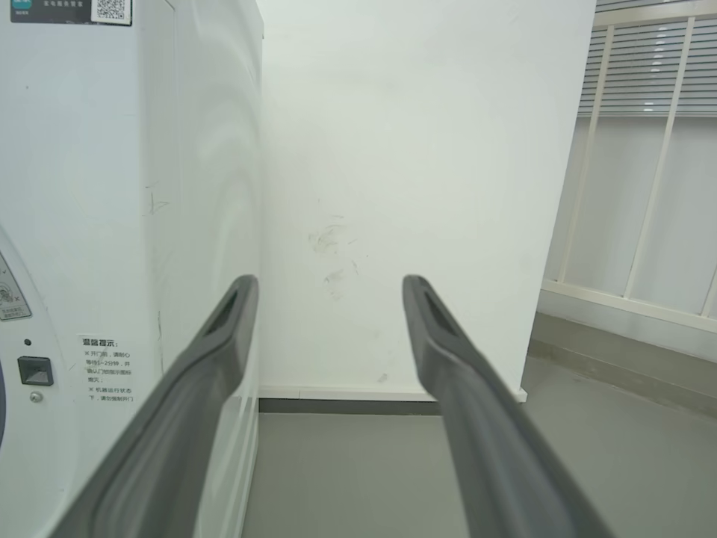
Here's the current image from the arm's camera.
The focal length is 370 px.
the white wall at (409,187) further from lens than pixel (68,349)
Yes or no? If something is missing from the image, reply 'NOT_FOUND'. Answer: Yes.
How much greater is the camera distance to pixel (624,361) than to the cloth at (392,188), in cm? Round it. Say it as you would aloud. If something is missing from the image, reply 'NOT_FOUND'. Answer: NOT_FOUND
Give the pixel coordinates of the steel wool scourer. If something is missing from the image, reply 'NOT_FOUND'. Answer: NOT_FOUND
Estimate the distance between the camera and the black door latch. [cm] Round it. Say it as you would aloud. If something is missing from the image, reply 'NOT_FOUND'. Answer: Twenty-four centimetres.
